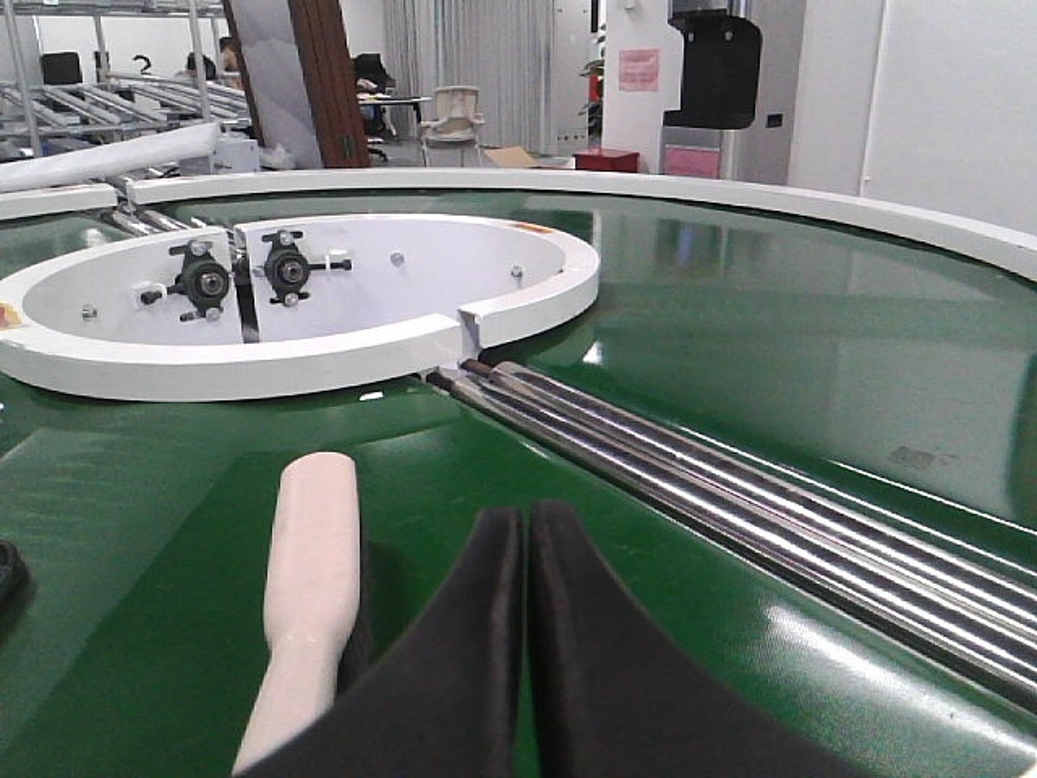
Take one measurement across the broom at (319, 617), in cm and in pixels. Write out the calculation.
True size ≈ 3.6 cm
Edge pixels: (264, 609), (355, 623)
Size in the image = sqrt((355 - 264)^2 + (623 - 609)^2) = 92 px
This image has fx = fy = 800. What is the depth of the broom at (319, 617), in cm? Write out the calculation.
Distance from the camera = focal length * true size / size in the image = 800 * 3.6 / 92 = 31.3 cm
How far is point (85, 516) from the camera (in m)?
0.475
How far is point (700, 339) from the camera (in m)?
0.760
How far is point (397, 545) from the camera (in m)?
0.443
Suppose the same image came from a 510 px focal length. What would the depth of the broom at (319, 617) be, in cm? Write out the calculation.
Distance from the camera = focal length * true size / size in the image = 510 * 3.6 / 92 = 20.0 cm
